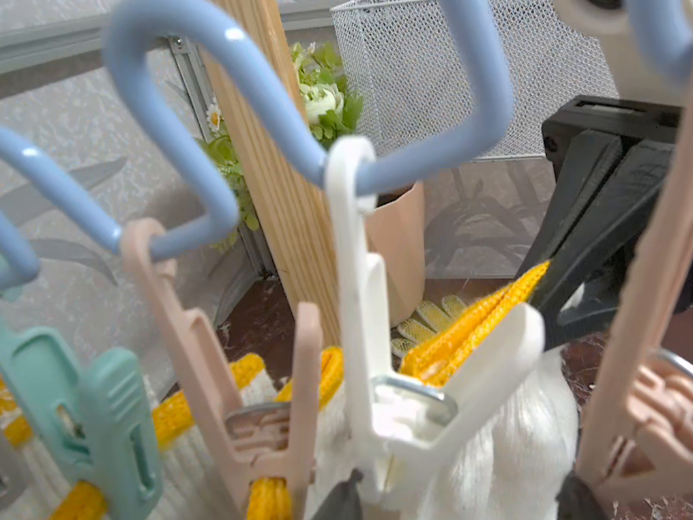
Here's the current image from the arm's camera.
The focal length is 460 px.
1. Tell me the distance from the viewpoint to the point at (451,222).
about 29.0 inches
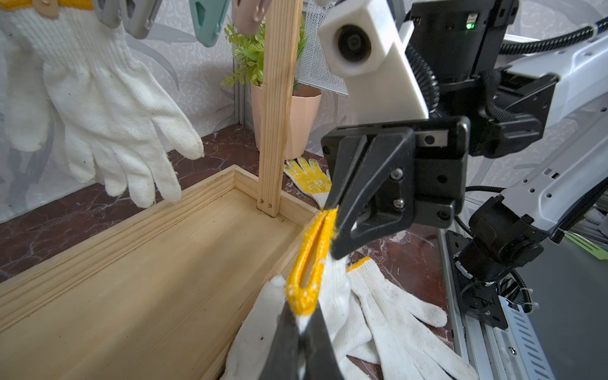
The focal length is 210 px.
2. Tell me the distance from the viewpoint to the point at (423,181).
about 6.0 inches
